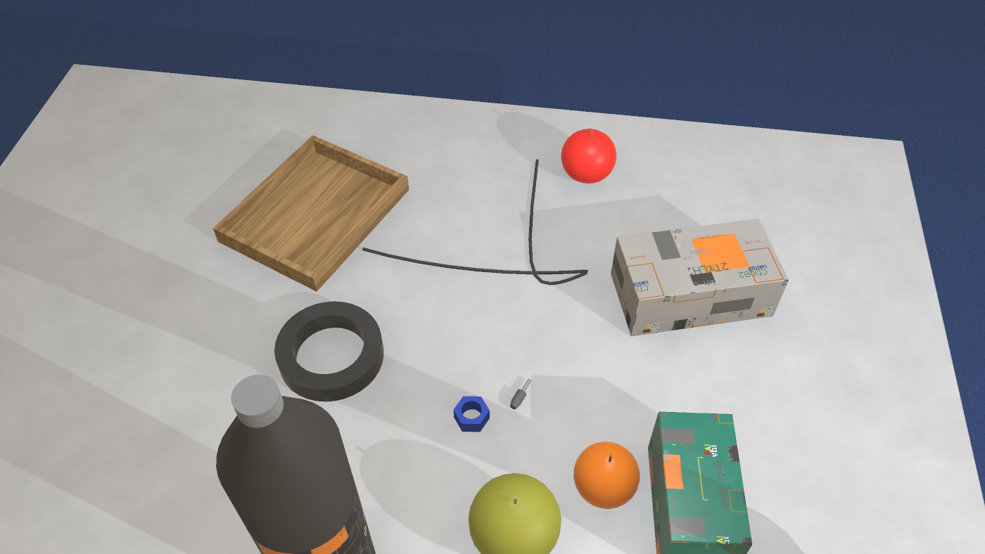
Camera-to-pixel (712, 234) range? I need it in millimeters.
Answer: Its depth is about 950 mm.
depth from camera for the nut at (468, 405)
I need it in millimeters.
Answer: It's roughly 882 mm from the lens.
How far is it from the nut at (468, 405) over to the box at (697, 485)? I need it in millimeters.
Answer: Straight line: 247 mm.
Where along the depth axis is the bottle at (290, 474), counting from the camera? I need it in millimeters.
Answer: Its depth is about 569 mm.
